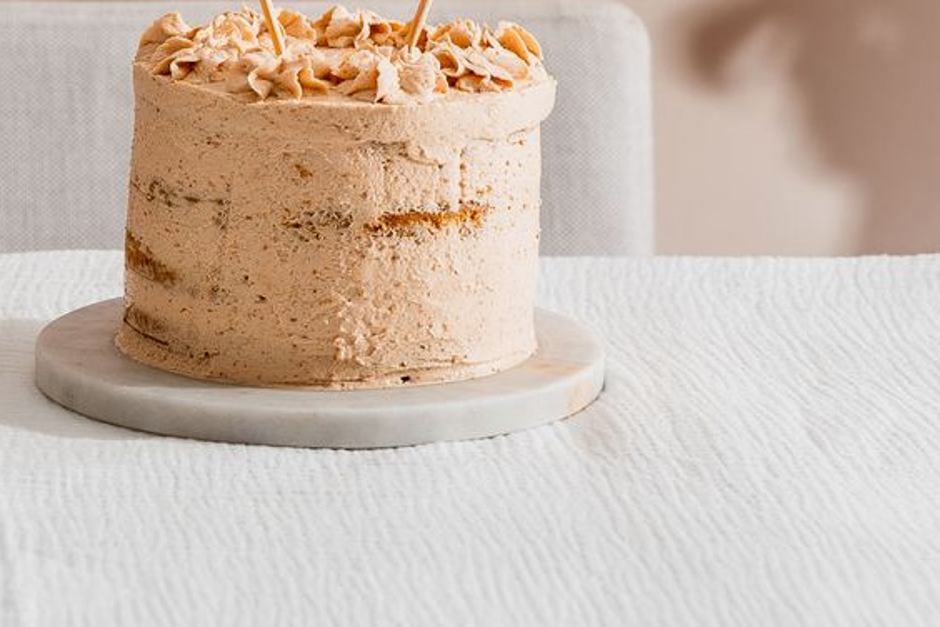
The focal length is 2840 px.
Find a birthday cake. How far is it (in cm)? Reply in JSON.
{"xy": [334, 200], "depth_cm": 103.0}
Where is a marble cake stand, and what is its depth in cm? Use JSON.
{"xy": [312, 409], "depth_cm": 101.2}
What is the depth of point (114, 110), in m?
1.601
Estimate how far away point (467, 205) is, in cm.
104.6
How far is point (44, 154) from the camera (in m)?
1.596
